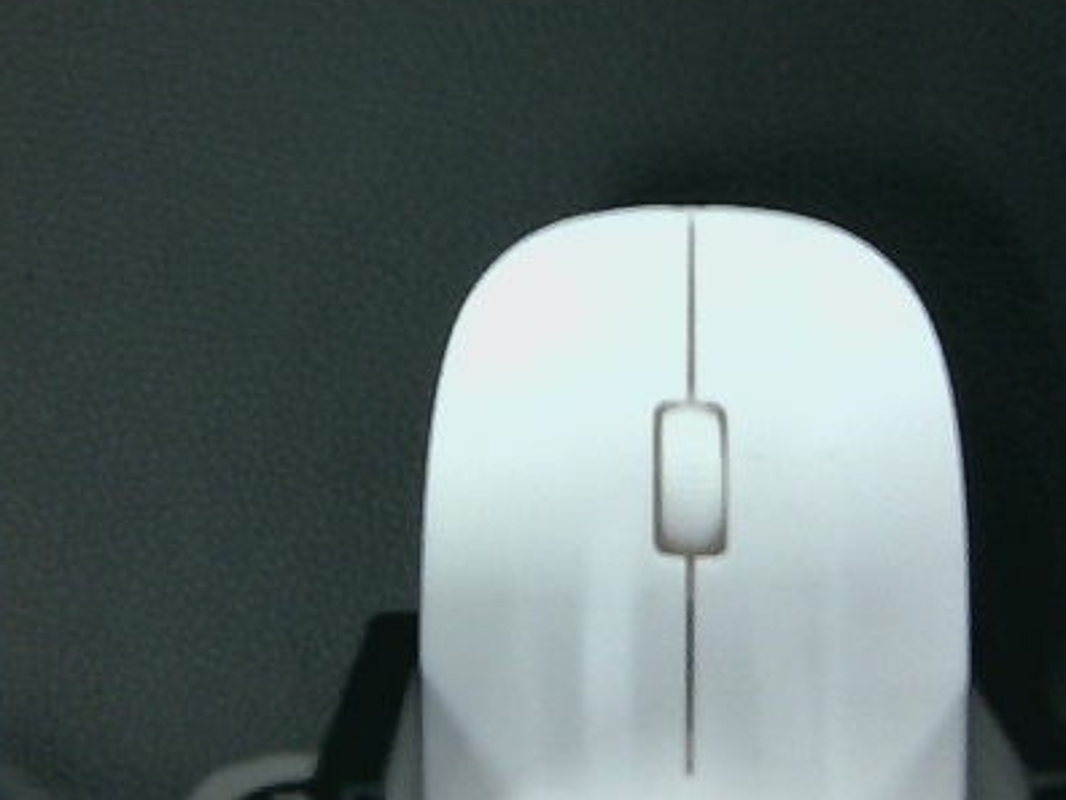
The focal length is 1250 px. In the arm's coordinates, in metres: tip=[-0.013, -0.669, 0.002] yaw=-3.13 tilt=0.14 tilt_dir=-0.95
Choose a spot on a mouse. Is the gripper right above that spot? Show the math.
Mouse: pixel (698, 583)
Going straight down, the gripper lands at: (673, 671)
Offset right in the picture: about 0.003 m
Offset up in the picture: about 0.018 m
Picture right, in the arm's axes = (cos(yaw), sin(yaw)) = (cos(-3.13), sin(-3.13)) = (-1.000, -0.012)
Picture up, in the arm's axes = (-sin(yaw), cos(yaw)) = (0.012, -1.000)
Move = offset right * picture right + offset up * picture up = 0.003 * (-1.000, -0.012) + 0.018 * (0.012, -1.000) = (-0.003, -0.018) m
New position = tip + move = (-0.013, -0.669) + (-0.003, -0.018) = (-0.016, -0.687) m
Length of the move = sqrt((-0.003)^2 + (-0.018)^2) = 0.018 m
Lined up (within 0.02 m)? 0.018 < 0.02, so yes
